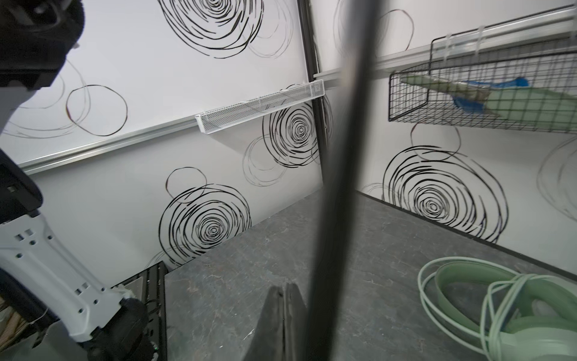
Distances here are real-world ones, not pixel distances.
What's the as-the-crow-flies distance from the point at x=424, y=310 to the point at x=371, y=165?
roughly 470 mm
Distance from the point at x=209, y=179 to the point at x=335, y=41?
roughly 619 mm
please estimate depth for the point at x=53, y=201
roughly 512 mm
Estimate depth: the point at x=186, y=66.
roughly 588 mm
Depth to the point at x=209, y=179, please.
roughly 699 mm
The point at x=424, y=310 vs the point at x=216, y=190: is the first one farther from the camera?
no
